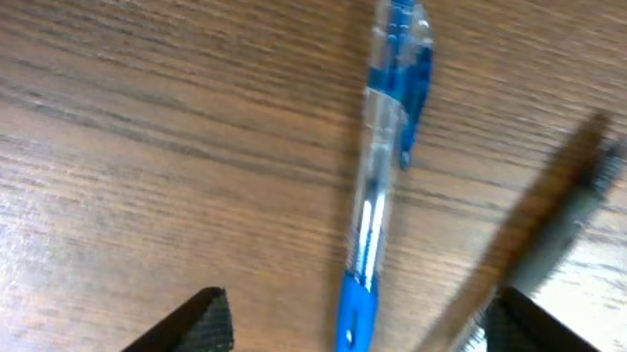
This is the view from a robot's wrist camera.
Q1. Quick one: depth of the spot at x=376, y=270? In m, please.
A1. 0.133 m

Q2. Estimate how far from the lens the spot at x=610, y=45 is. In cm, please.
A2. 11.1 cm

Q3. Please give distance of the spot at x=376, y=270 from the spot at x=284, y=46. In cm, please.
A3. 6.8 cm

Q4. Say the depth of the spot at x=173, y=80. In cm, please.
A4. 12.1 cm

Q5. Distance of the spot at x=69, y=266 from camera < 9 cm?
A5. no

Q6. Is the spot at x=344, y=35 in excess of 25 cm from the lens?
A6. no

